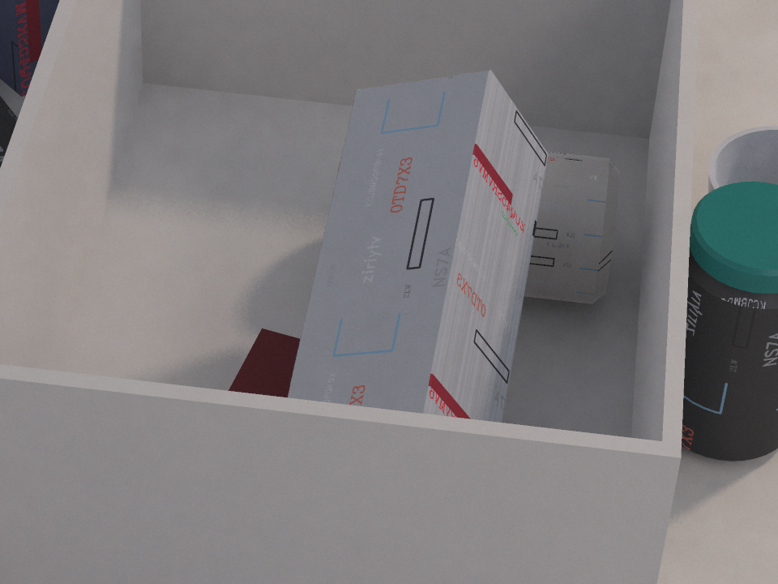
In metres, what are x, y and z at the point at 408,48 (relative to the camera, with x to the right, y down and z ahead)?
(0.011, -0.133, 1.330)

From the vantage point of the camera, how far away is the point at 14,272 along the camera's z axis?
3.535 feet

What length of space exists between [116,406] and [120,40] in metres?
0.356

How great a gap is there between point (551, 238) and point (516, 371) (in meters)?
0.069

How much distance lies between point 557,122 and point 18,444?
0.461 meters

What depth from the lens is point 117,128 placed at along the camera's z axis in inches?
51.22

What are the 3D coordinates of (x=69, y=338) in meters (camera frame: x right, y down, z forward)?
(-0.160, 0.023, 1.222)

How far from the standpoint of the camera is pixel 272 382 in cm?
113.5

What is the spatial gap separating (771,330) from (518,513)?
0.191m

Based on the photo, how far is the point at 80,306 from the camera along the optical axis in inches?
48.78

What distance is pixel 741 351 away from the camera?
112.7 cm

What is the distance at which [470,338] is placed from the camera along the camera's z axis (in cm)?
107.6

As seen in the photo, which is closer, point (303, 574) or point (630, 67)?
point (303, 574)

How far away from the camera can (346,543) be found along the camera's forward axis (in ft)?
3.332

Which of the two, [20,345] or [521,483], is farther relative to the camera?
[20,345]

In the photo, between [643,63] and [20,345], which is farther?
[643,63]

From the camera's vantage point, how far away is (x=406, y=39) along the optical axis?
1326 mm

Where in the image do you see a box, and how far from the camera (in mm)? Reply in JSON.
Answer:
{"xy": [425, 251], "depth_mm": 1079}
